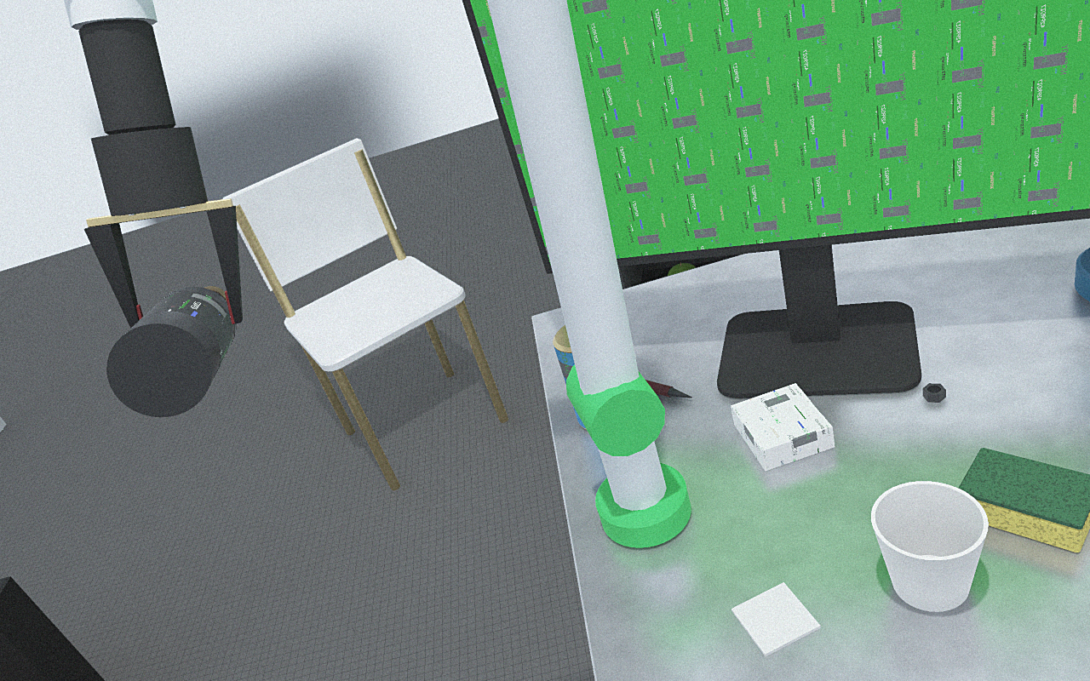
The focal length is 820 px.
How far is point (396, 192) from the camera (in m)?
4.532
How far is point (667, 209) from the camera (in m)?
0.915
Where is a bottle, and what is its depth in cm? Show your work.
Position in the image: (172, 352)
Edges: (144, 316), (208, 385)
Size in pixels = √((208 − 144)² + (385 − 316)²) = 94 px
Real size ≈ 5.8 cm
Depth = focal length × real size / size in pixels = 820 × 5.8 / 94 = 50.6 cm
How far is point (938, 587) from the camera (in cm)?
63.2
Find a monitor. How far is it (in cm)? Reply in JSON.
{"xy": [820, 149], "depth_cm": 82.9}
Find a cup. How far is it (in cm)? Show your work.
Position in the image: (930, 533)
Edges: (905, 601), (940, 483)
Size in pixels = √((940 − 905)² + (601 − 483)²) = 123 px
Real size ≈ 9.9 cm
Depth = focal length × real size / size in pixels = 820 × 9.9 / 123 = 66.0 cm
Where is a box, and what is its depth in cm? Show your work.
Position in the image: (782, 426)
Edges: (744, 439), (820, 413)
Size in pixels = √((820 − 744)² + (439 − 413)²) = 80 px
Real size ≈ 8.2 cm
Depth = focal length × real size / size in pixels = 820 × 8.2 / 80 = 84.0 cm
